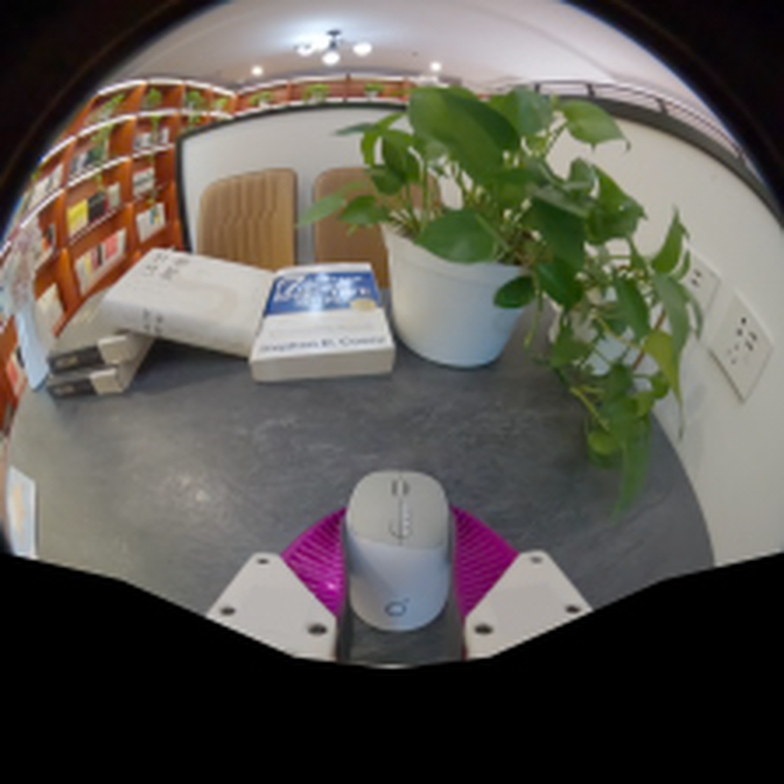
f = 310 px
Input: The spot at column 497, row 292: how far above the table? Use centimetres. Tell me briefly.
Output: Its height is 10.2cm.
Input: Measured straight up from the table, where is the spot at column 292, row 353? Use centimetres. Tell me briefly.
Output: It's 3.0cm up.
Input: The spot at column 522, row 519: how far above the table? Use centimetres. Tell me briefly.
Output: It's 0.0cm up.
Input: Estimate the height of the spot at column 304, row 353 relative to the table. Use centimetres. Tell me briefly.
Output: Its height is 2.9cm.
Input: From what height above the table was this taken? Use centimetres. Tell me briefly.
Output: It's 20.9cm up.
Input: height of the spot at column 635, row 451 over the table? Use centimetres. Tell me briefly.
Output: It's 5.3cm up.
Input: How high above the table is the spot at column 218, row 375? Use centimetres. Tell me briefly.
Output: It's 0.0cm up.
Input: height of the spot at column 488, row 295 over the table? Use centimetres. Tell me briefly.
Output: It's 9.7cm up.
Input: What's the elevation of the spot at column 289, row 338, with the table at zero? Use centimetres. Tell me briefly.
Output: It's 3.0cm up.
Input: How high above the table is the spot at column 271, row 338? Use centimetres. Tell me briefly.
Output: Its height is 2.9cm.
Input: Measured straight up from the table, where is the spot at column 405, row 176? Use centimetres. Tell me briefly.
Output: It's 18.4cm up.
